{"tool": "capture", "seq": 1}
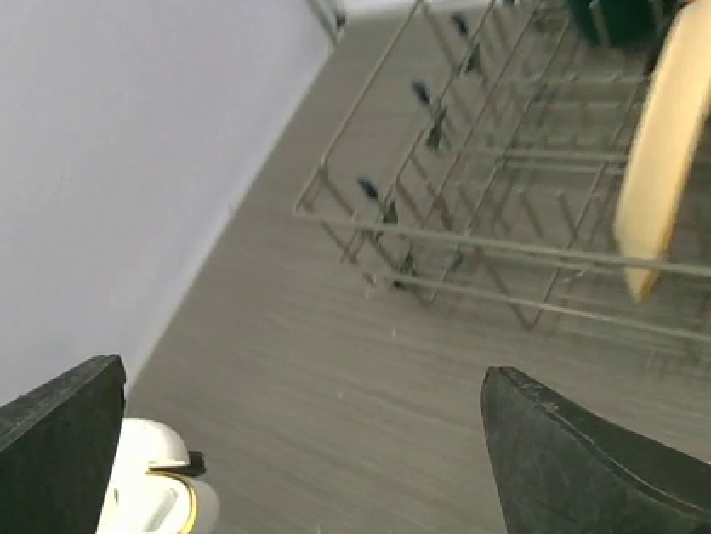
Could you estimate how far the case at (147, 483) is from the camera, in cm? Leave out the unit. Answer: 20.5
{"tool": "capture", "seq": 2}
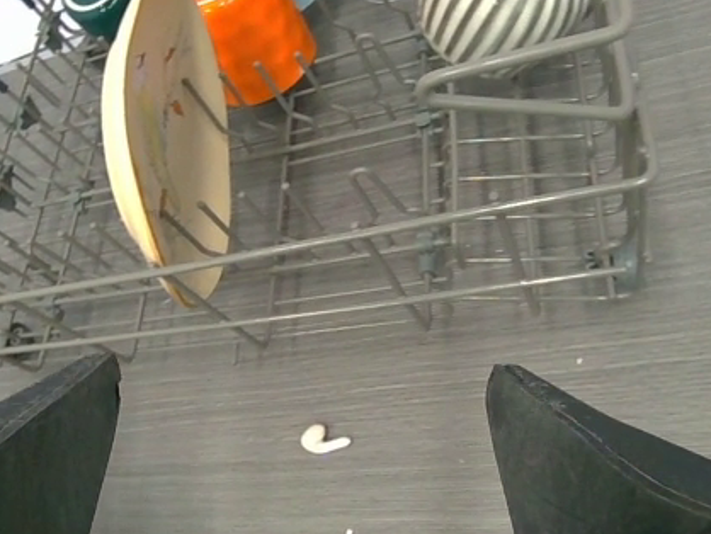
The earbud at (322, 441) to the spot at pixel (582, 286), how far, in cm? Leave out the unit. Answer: 18.9
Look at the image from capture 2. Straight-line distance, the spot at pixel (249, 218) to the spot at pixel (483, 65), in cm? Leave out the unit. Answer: 34.6
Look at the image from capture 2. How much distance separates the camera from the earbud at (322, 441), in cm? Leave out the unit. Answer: 42.5
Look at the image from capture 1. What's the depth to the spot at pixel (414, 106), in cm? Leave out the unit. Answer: 74.5
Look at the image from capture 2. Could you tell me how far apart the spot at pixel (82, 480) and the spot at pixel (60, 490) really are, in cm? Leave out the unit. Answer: 1.2
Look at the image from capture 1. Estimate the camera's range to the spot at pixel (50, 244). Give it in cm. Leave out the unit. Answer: 70.2
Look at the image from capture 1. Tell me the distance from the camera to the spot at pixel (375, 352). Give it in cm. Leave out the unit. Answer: 58.8
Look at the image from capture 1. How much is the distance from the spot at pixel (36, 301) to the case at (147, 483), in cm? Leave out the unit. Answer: 57.0
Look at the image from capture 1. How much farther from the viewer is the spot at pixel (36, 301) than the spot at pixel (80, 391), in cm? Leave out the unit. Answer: 58.0
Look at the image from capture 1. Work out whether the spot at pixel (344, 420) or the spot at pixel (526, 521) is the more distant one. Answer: spot at pixel (344, 420)
